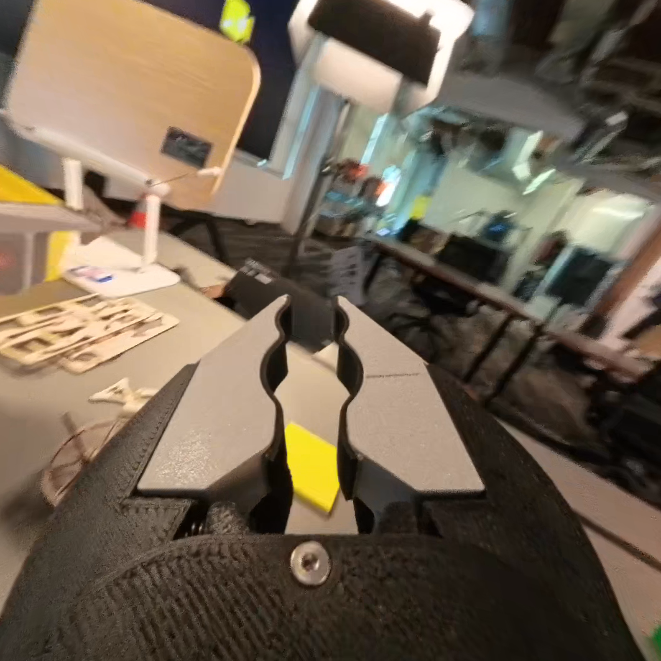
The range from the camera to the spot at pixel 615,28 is 111.1 in.
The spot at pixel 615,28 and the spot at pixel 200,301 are 162.1 in apart.
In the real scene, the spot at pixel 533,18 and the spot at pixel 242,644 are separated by 209.0 in, point to point.
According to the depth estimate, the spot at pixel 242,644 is 1.7 in from the camera.
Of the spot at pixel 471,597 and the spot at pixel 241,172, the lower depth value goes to the spot at pixel 471,597.
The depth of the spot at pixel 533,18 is 142.7 in.
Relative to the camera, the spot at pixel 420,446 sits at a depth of 2.9 in.
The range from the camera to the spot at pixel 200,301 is 22.6 in.
